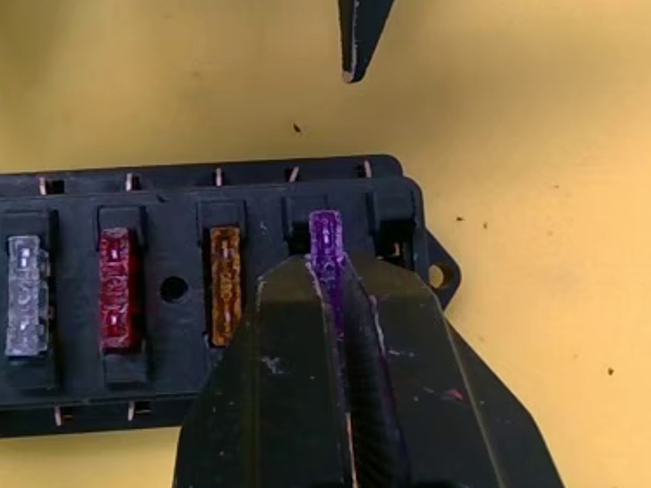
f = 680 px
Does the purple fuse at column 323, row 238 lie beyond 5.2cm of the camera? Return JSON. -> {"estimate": true}
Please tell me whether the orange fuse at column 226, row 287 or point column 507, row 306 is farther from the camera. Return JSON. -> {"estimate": "point column 507, row 306"}
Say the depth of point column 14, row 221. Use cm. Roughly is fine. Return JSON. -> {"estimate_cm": 11}
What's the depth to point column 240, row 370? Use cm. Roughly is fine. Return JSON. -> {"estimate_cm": 7}
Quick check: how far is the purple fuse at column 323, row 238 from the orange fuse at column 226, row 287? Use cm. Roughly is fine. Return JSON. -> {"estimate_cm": 2}
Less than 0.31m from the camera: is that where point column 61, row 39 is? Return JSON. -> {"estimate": true}
